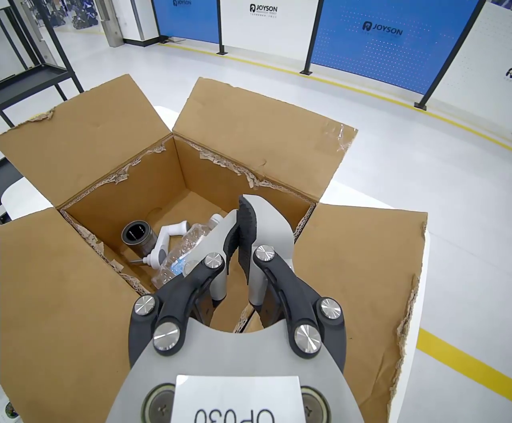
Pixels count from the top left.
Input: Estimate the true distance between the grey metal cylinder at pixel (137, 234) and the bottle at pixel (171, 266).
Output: about 9.2cm
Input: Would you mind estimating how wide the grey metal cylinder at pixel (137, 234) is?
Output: about 6.2cm
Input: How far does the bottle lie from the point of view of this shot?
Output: about 33.9cm
